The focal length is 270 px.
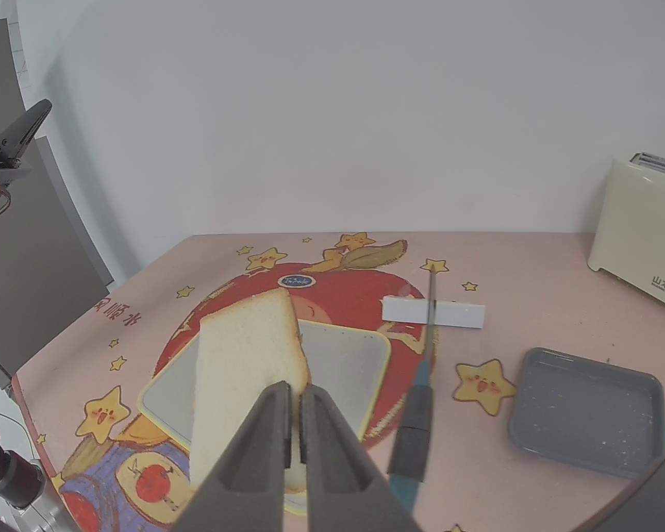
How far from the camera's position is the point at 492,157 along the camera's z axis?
1.237 feet

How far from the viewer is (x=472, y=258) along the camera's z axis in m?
0.385

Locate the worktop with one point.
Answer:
(503, 507)

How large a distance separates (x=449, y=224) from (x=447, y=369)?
11.57 inches

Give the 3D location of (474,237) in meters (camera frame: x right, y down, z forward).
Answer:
(0.239, -0.046, 0.428)

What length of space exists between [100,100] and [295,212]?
0.723m

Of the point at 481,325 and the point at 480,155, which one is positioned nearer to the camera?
the point at 481,325

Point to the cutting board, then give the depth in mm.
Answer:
(345,362), 275 mm

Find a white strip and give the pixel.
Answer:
[454,312]

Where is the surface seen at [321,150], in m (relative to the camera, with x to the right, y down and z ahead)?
(-0.017, -0.212, 0.465)

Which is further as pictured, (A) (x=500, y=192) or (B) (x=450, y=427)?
(A) (x=500, y=192)

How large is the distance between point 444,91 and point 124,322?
2.194 ft

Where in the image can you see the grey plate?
(586, 411)

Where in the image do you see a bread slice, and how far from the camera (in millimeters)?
(246, 365), 100 millimeters

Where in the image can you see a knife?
(418,411)

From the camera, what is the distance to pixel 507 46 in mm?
277

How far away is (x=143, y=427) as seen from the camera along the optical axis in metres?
0.226

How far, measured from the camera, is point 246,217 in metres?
0.610

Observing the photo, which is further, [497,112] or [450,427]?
[497,112]

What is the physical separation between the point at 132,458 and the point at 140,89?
0.766m

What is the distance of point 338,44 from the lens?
0.349m

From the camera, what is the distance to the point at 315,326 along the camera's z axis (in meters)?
0.327

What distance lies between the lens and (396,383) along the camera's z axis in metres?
0.245
